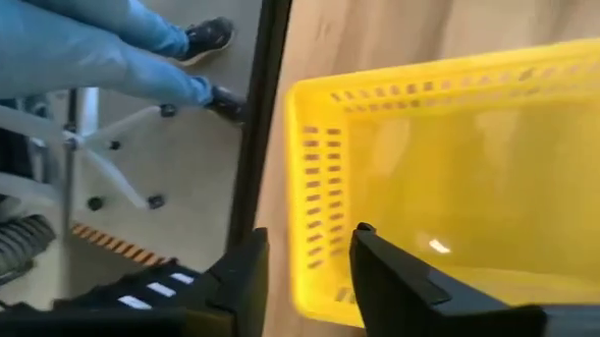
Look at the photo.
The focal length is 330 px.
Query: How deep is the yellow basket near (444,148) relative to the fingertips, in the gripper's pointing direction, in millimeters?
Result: 83 mm forward.
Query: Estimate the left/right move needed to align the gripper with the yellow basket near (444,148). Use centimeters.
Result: Should be 8.0 cm to the right.
